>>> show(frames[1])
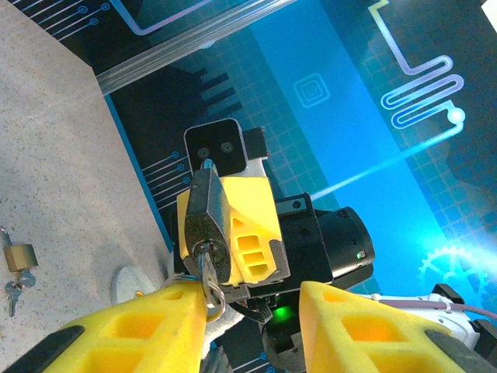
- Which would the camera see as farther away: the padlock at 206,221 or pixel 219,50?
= pixel 219,50
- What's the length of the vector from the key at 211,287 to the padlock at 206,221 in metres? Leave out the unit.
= 0.02
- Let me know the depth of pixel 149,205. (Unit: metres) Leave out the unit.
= 0.74
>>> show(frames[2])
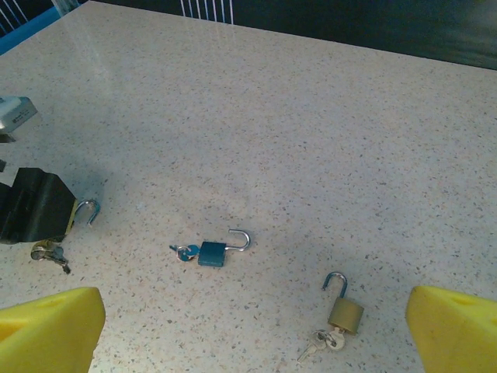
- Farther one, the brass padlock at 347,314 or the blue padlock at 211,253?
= blue padlock
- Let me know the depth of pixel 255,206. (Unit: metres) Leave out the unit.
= 0.34
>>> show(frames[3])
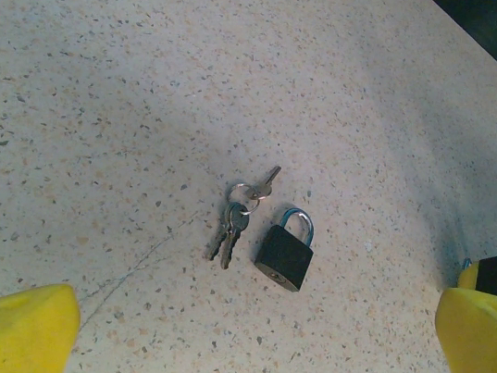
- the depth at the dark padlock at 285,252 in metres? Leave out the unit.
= 0.22
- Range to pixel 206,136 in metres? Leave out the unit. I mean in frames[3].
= 0.23
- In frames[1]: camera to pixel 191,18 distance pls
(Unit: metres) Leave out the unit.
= 0.74
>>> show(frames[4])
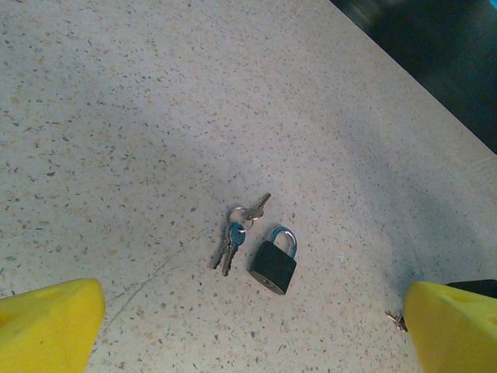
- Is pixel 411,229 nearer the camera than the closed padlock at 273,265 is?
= no
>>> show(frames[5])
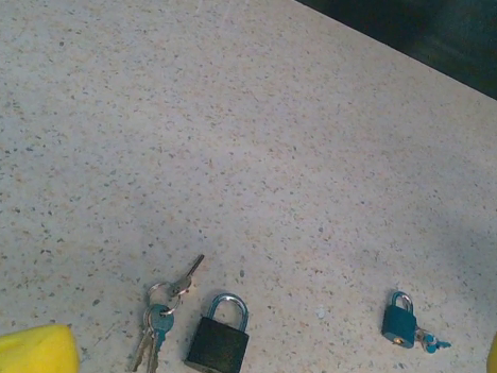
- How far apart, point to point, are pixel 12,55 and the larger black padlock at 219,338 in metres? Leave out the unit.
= 0.26
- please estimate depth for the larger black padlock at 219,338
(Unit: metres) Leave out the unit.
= 0.24
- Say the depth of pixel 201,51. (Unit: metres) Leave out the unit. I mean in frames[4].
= 0.29
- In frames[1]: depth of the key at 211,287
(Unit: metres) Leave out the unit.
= 0.09
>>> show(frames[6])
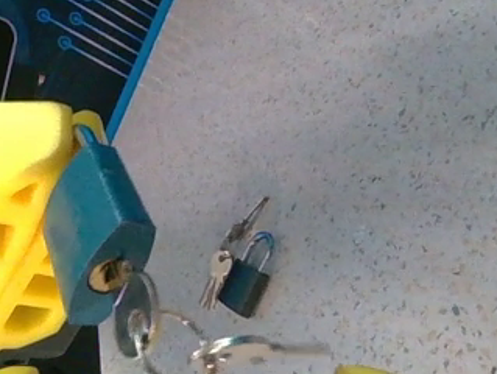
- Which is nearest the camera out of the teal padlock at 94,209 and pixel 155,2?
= teal padlock at 94,209
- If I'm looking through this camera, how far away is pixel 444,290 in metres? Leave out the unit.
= 0.27
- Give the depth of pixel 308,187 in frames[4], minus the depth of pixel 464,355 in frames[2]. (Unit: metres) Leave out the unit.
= 0.23
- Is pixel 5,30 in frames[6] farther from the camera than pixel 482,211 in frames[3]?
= no
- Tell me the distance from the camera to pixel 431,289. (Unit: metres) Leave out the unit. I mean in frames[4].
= 0.08
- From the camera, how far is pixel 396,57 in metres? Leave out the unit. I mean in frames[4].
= 0.54
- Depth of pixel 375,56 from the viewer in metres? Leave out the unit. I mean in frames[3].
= 0.37
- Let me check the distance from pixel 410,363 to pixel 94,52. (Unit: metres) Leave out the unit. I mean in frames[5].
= 0.35
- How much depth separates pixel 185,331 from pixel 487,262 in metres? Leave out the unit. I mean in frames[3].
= 0.08
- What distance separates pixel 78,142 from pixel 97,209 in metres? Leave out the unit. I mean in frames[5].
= 0.06
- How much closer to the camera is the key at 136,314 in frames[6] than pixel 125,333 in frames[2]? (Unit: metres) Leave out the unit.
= 0.17
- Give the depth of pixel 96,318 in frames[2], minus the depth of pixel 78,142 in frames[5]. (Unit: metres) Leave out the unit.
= -0.21
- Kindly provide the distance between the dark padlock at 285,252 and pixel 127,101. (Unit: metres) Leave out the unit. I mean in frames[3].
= 0.13
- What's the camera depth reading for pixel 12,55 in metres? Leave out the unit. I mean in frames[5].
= 0.32
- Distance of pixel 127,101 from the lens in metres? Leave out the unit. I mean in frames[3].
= 0.21
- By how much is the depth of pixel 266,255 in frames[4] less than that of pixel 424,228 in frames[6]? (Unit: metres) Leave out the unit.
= 0.06
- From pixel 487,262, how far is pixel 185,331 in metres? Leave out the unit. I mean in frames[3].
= 0.23
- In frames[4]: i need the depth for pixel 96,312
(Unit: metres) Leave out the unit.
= 0.09
